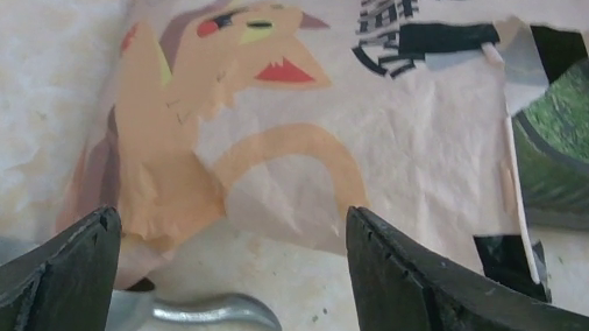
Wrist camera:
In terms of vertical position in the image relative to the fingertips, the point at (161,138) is further up.
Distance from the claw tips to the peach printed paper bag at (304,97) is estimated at 80 mm.
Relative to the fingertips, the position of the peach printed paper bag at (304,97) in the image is higher.
